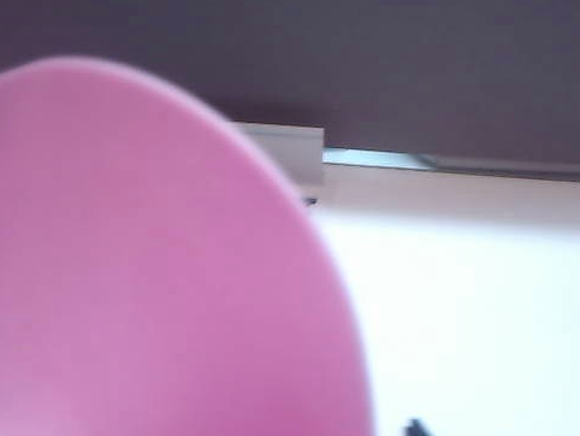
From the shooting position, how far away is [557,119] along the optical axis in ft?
1.601

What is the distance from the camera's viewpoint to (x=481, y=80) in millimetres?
481

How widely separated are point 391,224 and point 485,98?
0.149 metres

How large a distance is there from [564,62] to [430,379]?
316 mm

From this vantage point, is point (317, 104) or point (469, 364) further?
point (317, 104)

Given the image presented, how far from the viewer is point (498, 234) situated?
1.455ft

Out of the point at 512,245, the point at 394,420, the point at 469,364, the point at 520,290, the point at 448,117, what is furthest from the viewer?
the point at 448,117

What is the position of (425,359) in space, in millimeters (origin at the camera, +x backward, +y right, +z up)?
(-320, 80, -84)

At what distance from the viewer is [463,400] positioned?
29.1 cm

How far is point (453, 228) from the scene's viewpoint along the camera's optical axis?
0.455 m

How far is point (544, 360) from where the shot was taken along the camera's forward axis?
1.033 ft

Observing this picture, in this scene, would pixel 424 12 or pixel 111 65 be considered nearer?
pixel 424 12

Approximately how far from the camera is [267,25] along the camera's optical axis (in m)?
0.490

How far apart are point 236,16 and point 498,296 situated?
32.3cm

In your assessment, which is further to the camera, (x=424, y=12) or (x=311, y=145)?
(x=311, y=145)

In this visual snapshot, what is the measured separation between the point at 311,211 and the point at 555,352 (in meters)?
0.234

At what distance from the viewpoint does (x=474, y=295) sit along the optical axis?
372 millimetres

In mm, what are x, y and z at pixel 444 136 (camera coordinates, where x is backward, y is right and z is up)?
(-517, 148, 78)

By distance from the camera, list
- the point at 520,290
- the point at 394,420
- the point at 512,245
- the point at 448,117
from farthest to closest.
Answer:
the point at 448,117
the point at 512,245
the point at 520,290
the point at 394,420

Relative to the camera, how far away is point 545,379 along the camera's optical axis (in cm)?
30.2

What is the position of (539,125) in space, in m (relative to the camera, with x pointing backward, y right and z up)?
(-0.494, 0.230, 0.085)

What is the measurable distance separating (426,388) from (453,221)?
0.660 ft

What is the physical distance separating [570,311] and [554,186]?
0.206 metres
